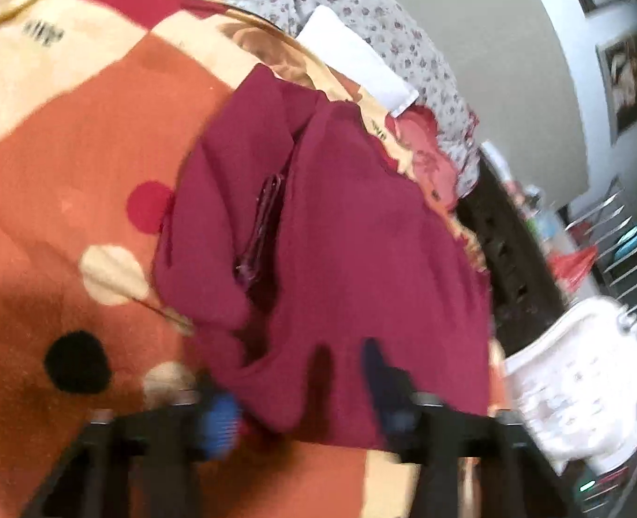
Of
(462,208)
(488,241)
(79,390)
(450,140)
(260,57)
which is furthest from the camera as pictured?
(462,208)

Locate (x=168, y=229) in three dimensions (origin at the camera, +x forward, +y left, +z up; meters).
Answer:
(0.121, 0.070, 0.015)

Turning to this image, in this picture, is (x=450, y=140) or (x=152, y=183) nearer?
(x=152, y=183)

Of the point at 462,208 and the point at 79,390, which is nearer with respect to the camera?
the point at 79,390

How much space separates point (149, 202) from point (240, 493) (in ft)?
0.473

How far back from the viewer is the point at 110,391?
0.076 meters

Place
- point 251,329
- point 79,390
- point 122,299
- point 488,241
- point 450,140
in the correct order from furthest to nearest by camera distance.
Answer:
point 488,241, point 450,140, point 251,329, point 122,299, point 79,390

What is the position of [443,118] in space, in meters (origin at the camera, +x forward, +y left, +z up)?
(0.902, -0.464, 0.523)

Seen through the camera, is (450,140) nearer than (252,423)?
No

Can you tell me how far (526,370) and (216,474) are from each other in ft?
2.669

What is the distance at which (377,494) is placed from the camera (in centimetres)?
13.6

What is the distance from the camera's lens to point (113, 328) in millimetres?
89

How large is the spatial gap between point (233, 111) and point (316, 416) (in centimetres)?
16.8

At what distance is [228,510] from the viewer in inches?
3.17

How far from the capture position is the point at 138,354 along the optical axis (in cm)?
9.2

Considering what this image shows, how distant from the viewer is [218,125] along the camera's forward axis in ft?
0.456

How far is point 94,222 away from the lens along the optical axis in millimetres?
97

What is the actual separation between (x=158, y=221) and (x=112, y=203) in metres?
0.026

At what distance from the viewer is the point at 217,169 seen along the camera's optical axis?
13.4cm

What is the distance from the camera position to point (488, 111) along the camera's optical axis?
44.83 inches

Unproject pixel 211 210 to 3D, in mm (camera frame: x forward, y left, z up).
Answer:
(126, 50, 23)

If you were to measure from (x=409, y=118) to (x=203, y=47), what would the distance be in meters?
0.845

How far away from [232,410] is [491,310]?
4.074 ft
